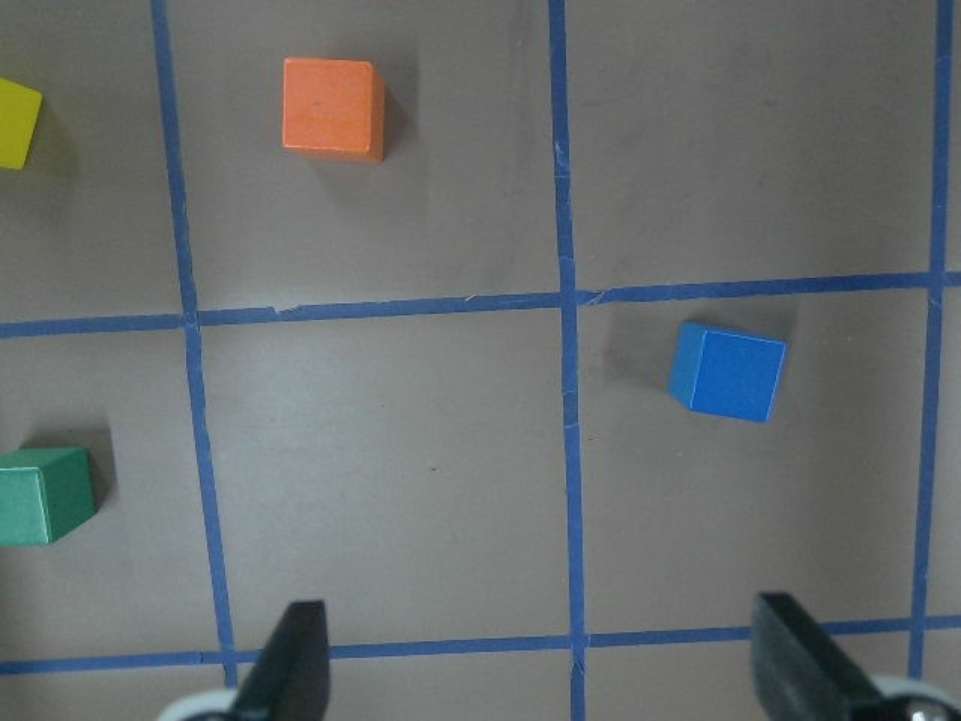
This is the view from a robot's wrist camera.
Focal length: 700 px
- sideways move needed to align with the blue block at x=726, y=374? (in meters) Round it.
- Should be 0.13 meters to the right.
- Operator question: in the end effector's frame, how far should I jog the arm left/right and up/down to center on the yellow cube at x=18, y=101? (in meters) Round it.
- It's 0.28 meters to the left and 0.18 meters up.
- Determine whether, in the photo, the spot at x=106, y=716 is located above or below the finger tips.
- In the photo, the spot at x=106, y=716 is below the finger tips.
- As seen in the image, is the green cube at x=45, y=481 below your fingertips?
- No.
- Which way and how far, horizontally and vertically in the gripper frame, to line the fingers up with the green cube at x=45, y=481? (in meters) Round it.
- Aligning the claw with the green cube at x=45, y=481 in the end effector's frame takes 0.28 meters to the left and 0.04 meters down.
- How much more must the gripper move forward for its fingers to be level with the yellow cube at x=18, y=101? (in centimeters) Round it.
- 27 centimeters along the approach axis.
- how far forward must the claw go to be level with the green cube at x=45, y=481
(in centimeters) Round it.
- The green cube at x=45, y=481: 26 centimeters.
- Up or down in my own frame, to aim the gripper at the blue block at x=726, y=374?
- To aim directly at the blue block at x=726, y=374, the end effector must shift, in its own frame, up.
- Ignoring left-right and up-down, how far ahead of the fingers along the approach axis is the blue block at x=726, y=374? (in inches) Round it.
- About 10 inches.
